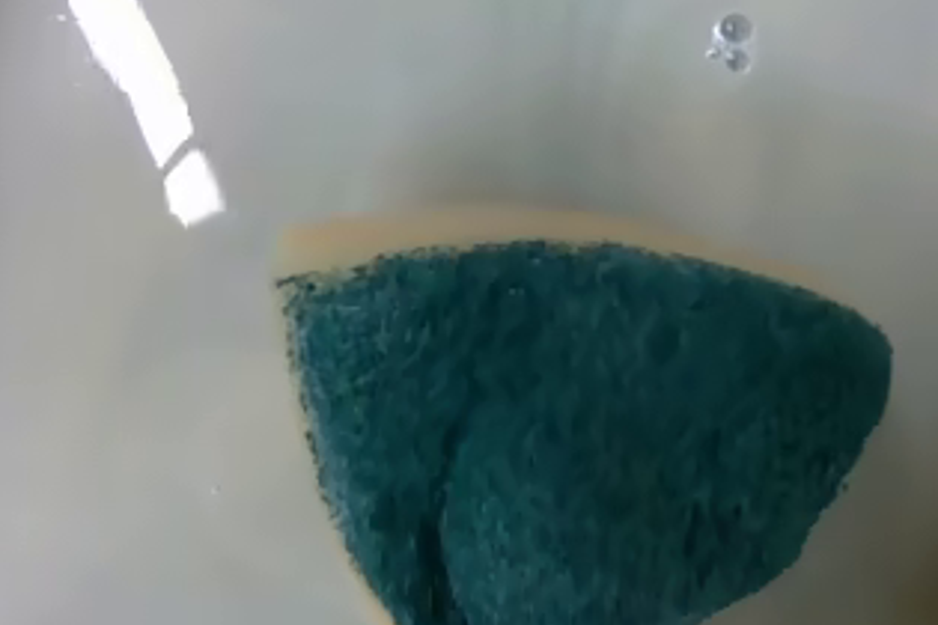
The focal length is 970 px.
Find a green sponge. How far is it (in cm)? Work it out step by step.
Position in the image: (591, 406)
Endpoints: (290, 339), (717, 610)
Apparent size = sqrt((717 - 290)**2 + (610 - 339)**2) = 506 px
Actual size ~ 5.3 cm
Distance from the camera = focal length * actual size / apparent size = 970 * 5.3 / 506 = 10.2 cm
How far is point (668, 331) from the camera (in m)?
0.10
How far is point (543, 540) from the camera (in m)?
0.10
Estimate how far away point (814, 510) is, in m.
0.11
